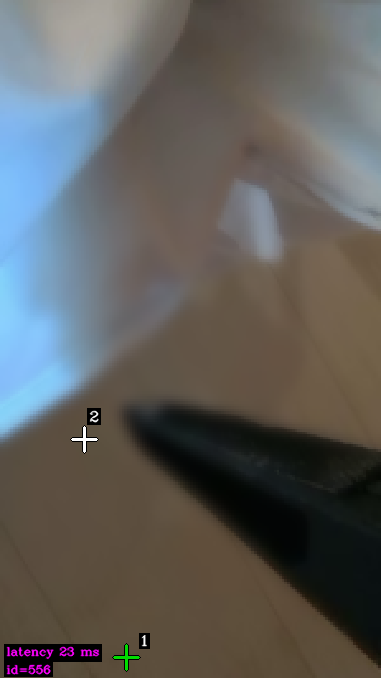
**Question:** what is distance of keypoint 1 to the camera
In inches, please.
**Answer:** 26.9 inches

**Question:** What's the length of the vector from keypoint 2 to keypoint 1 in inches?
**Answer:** 9.5 inches

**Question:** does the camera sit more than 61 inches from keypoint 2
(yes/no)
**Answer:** No

